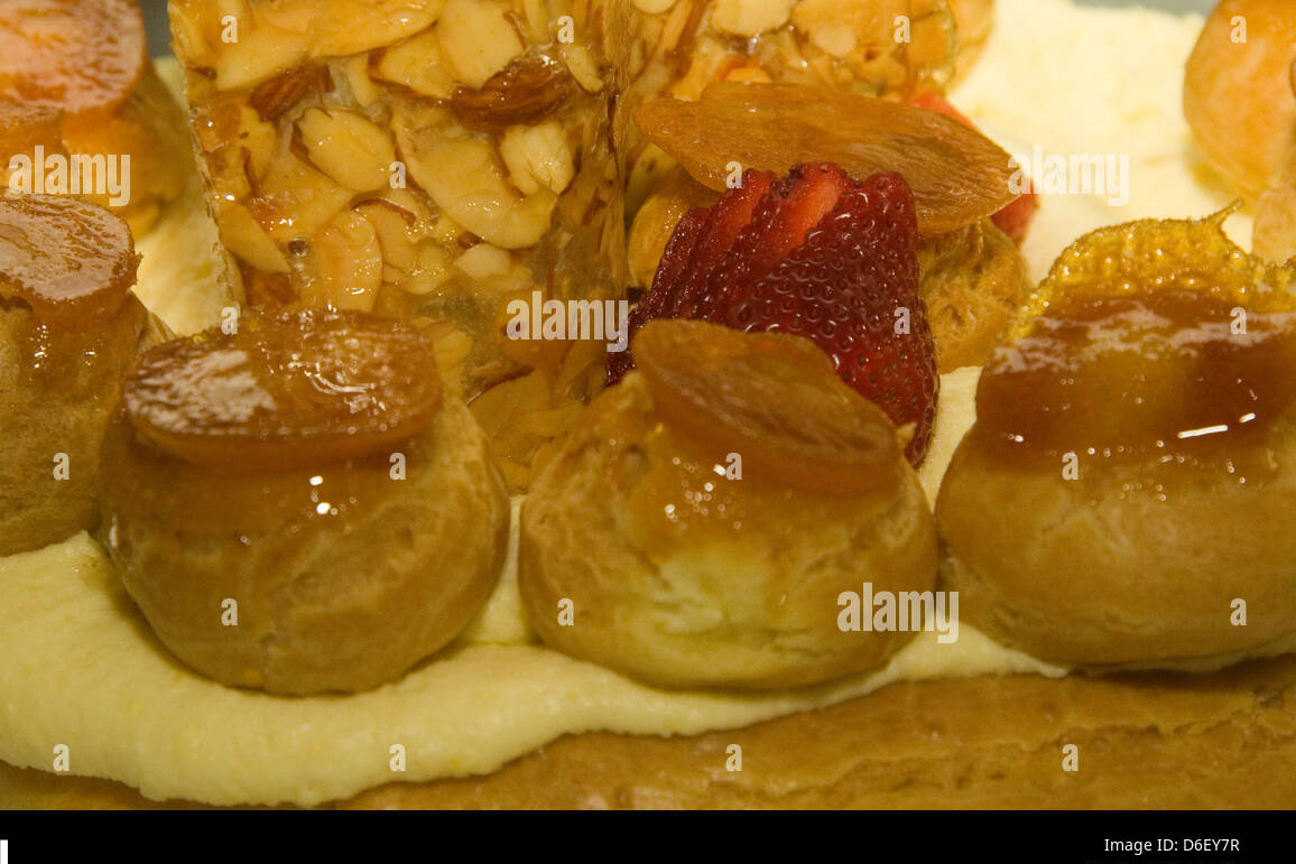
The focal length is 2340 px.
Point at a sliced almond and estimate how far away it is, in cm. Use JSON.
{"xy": [470, 180], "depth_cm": 26.6}
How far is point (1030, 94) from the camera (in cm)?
38.1
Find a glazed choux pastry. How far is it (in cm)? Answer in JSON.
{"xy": [723, 518], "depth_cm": 22.8}
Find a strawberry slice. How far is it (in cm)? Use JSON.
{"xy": [810, 282], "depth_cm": 25.1}
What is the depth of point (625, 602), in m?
0.234
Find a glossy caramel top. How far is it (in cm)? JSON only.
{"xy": [286, 390], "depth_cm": 23.2}
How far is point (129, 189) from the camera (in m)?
0.326
